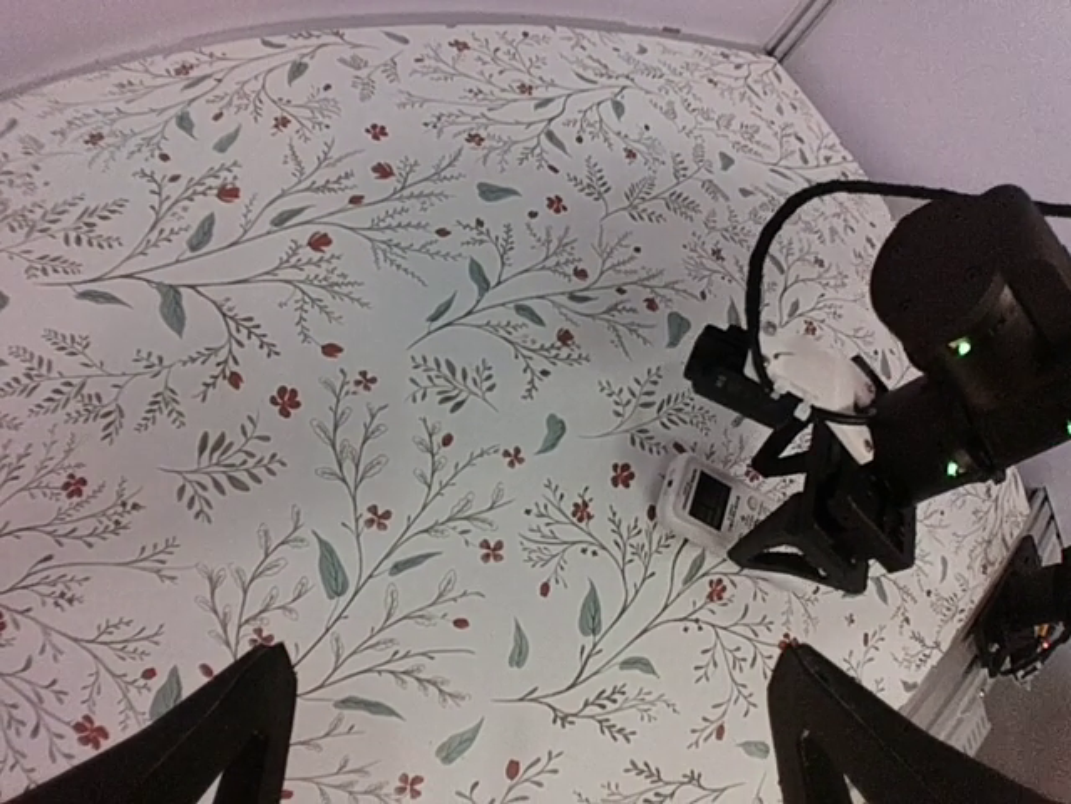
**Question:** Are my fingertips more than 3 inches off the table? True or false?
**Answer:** true

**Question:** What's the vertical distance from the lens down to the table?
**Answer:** 11.6 inches

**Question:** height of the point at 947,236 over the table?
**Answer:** 8.8 inches

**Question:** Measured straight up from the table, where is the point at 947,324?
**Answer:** 8.5 inches

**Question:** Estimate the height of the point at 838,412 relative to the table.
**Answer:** 5.5 inches

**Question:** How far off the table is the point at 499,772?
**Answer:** 0.0 inches

